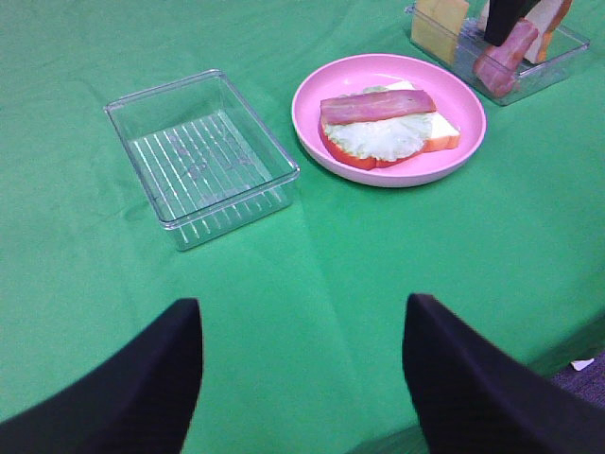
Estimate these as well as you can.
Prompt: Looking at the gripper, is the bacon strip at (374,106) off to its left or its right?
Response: Right, judging by the image.

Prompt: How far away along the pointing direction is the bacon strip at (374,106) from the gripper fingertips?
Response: About 41.9 cm.

